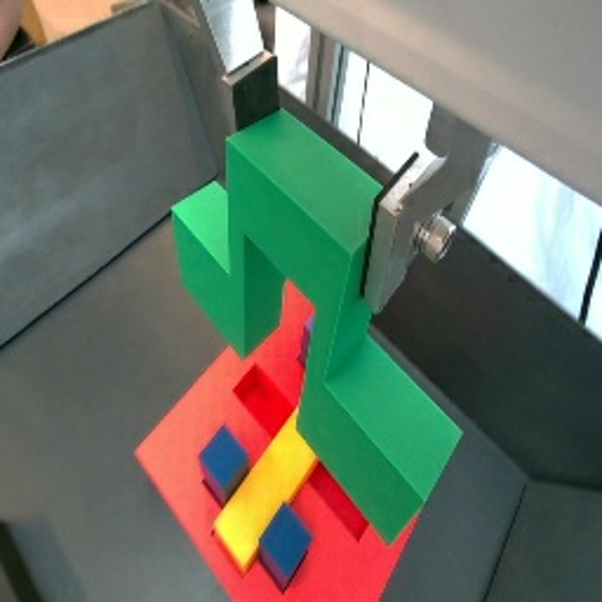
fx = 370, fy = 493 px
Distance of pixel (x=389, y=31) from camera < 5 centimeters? No
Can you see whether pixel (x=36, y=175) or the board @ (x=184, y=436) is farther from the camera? Pixel (x=36, y=175) is more distant.
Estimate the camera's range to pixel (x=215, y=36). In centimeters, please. It's 12.7 centimeters away.
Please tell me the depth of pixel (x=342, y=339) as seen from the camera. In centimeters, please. The camera is 14.3 centimeters from pixel (x=342, y=339).
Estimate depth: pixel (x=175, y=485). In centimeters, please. That's 33.9 centimeters.
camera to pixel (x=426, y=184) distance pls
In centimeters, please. I'd say 9.9 centimeters.
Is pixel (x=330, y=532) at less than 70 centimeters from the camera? Yes
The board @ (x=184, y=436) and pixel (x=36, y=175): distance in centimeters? Estimated: 32.4 centimeters.
